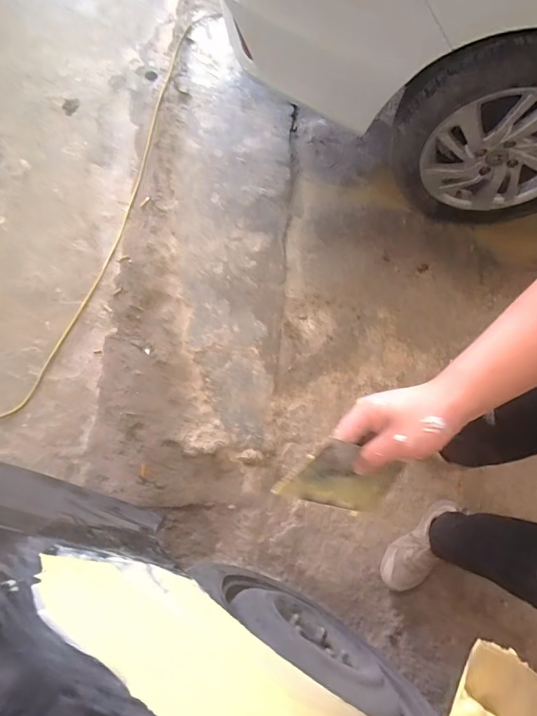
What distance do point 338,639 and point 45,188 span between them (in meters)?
1.666

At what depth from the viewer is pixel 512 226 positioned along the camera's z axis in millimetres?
1402

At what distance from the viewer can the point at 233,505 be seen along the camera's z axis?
1.181m

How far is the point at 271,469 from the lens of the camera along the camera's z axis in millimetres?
1194

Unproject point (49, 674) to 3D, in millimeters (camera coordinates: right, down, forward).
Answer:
(-178, 257, 319)

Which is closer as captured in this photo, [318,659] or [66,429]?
[318,659]

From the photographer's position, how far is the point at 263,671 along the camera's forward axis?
42.4cm

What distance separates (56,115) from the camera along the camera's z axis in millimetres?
1517

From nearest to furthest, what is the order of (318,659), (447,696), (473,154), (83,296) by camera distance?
(318,659), (447,696), (473,154), (83,296)

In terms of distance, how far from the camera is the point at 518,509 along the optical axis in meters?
1.148

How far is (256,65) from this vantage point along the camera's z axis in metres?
1.088

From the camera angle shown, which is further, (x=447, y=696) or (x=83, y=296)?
(x=83, y=296)

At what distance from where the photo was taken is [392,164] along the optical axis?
130.0cm

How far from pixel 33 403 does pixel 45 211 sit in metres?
0.704

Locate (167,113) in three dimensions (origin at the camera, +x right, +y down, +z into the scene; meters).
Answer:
(-0.400, -0.968, 1.552)

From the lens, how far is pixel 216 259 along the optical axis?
1.377 metres

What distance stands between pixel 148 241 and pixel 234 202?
341 millimetres

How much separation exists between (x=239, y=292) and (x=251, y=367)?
26.6cm

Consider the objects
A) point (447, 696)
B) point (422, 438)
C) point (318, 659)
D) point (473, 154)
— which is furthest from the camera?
point (473, 154)

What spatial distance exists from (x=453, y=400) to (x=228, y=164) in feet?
4.525

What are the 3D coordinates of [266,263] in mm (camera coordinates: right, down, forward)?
(-6, -330, 1374)

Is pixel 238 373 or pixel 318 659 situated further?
pixel 238 373

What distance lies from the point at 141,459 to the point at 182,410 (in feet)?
0.618
